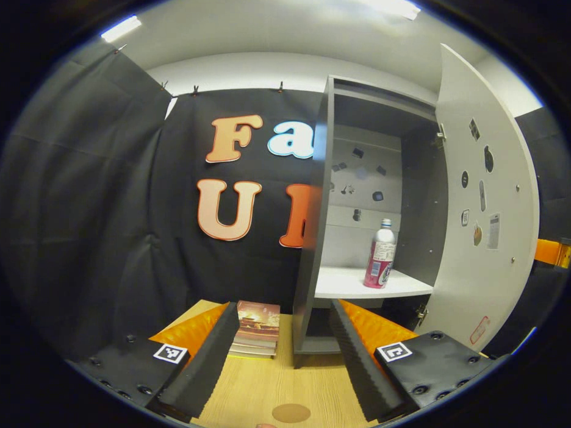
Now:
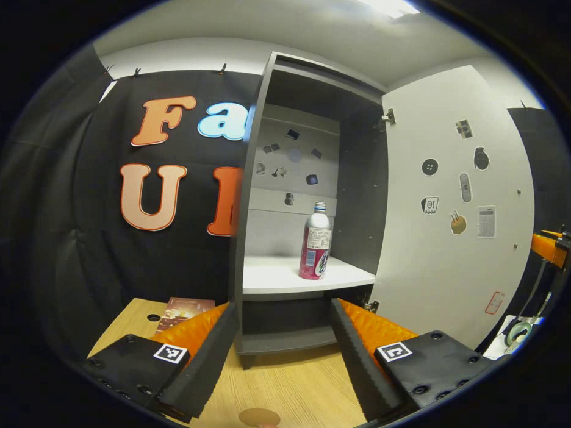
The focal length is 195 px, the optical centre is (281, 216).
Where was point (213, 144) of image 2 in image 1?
[284, 162]
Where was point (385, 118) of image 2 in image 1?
[440, 135]
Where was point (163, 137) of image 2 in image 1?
[236, 155]
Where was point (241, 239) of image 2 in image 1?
[318, 252]
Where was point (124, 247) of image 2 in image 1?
[197, 254]
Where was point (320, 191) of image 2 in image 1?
[386, 207]
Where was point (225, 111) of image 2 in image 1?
[291, 130]
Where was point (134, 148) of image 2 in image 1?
[209, 164]
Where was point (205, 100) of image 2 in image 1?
[270, 119]
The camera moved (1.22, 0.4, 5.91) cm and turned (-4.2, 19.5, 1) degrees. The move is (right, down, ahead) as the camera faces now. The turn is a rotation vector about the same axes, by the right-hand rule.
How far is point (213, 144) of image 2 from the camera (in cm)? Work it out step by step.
Same point in image 1: (284, 162)
Lens distortion: too large to triangulate
Depth ≈ 70.6 cm
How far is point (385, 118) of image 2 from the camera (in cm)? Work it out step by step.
Same point in image 1: (440, 135)
Lens distortion: too large to triangulate
Depth ≈ 42.4 cm
